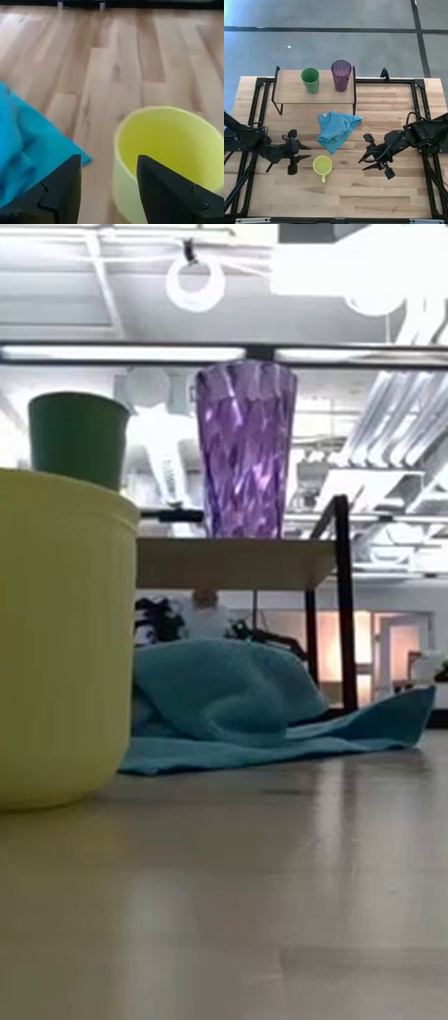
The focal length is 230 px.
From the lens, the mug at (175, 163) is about 21.1 centimeters away.
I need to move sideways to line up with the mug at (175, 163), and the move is 6.7 centimeters to the right.
